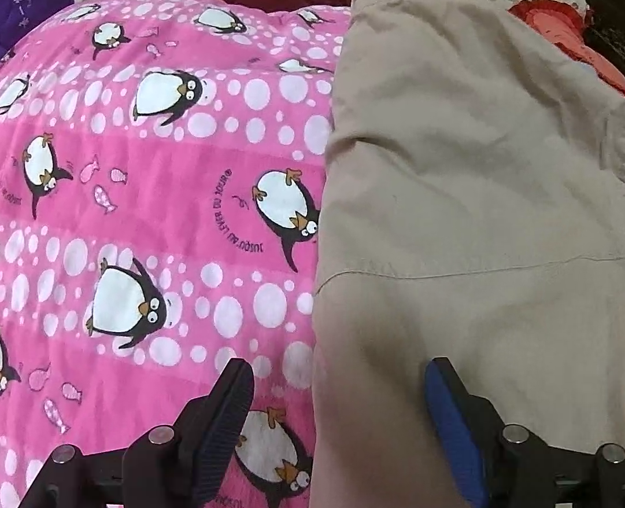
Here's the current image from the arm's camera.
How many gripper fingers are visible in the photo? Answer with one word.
Two
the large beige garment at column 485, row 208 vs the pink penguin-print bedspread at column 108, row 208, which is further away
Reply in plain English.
I'd go with the pink penguin-print bedspread.
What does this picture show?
A dark gripper is held over a pink fabric printed with penguins, fish and pale bubbles, with a large beige cloth item lying on the right side.
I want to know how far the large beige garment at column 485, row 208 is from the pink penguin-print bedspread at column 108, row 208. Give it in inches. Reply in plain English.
Close to 8.5 inches.
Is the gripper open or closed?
It is open.
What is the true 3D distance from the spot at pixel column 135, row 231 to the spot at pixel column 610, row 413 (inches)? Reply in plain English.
Best guess: 10.4 inches.
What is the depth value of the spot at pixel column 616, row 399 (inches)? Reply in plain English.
The camera is 3.8 inches from the spot at pixel column 616, row 399.
